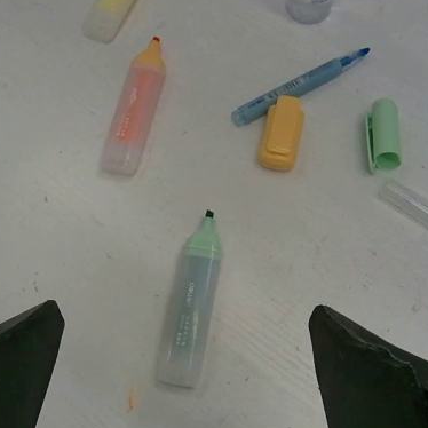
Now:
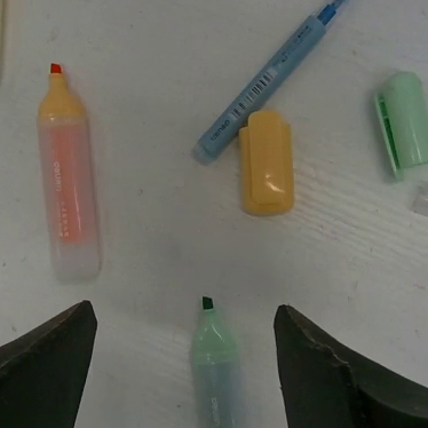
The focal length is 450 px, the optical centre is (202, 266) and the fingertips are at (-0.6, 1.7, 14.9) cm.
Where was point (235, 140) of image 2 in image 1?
[264, 116]
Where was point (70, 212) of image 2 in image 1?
[131, 121]
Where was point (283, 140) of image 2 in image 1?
[297, 120]
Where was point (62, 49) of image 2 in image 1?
[164, 34]
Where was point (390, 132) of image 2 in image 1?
[372, 137]
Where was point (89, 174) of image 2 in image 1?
[154, 106]
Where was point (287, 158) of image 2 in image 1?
[297, 133]
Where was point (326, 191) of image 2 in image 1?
[318, 169]
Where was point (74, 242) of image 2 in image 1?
[127, 141]
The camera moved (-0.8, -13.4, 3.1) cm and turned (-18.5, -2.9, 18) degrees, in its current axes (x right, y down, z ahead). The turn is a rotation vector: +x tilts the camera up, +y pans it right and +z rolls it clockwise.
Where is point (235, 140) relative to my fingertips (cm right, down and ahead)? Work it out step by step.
Match in image 1: (264, 116)
Lens distortion: small
With the camera's turn undone = (264, 116) rotated by (18.5, 2.9, -18) degrees = (216, -91)
Parallax in y = -91 - 140 = -231 px
Pixels from centre = -91 - 266 = -357 px
Depth = (focal length * move down - pixels from centre * move ahead) / parallax = (450 * (-13.4) - (-357) * 3.1) / (-231) = (-6030 - (-1106.7)) / (-231) = -4923.3 / (-231) = 21.3 cm
Right of the camera = (x - centre x) * depth / focal length = (235 - 202) * 21.3 / 450 = 1.6 cm
Down from the camera = (y - centre y) * depth / focal length = (140 - 266) * 21.3 / 450 = -6.0 cm
Offset = (right, down, depth) - fingertips = (1.6, -6.0, 21.3) - (-0.6, 1.7, 14.9) = (2.2, -7.7, 6.4) cm
Would the fingertips close on that exact spot? no
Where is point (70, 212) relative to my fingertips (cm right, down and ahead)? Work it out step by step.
Match in image 1: (131, 121)
Lens distortion: small
With the camera's turn undone = (131, 121) rotated by (18.5, 2.9, -18) degrees = (71, -27)
Parallax in y = -27 - 212 = -239 px
Pixels from centre = -27 - 266 = -293 px
Depth = (focal length * move down - pixels from centre * move ahead) / parallax = (450 * (-13.4) - (-293) * 3.1) / (-239) = (-6030 - (-908.3)) / (-239) = -5121.7 / (-239) = 21.4 cm
Right of the camera = (x - centre x) * depth / focal length = (70 - 202) * 21.4 / 450 = -6.3 cm
Down from the camera = (y - centre y) * depth / focal length = (212 - 266) * 21.4 / 450 = -2.6 cm
Offset = (right, down, depth) - fingertips = (-6.3, -2.6, 21.4) - (-0.6, 1.7, 14.9) = (-5.7, -4.3, 6.5) cm
Would the fingertips close on that exact spot? no
